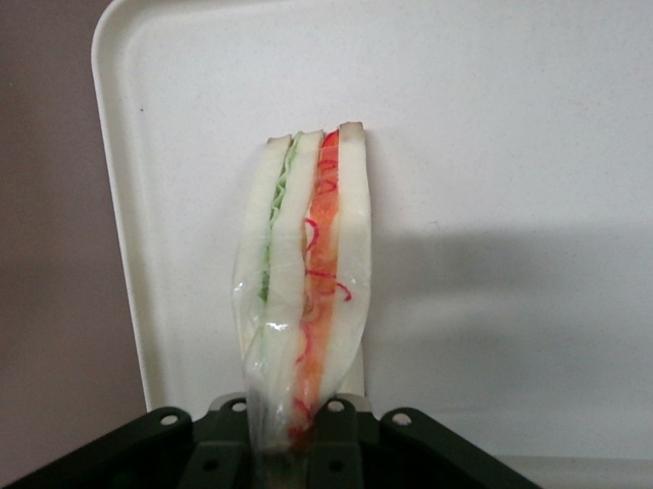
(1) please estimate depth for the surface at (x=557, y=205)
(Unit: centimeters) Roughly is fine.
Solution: Close to 19 cm.
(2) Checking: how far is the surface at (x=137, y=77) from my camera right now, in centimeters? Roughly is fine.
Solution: Roughly 20 cm from the viewpoint.
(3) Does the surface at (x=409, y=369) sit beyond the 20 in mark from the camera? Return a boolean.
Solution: false
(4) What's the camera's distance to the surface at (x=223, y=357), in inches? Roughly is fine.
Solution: The camera is 9 in from the surface at (x=223, y=357).
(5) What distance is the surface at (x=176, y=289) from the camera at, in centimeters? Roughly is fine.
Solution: Roughly 22 cm.
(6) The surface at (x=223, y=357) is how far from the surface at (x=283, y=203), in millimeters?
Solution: That's roughly 111 mm.
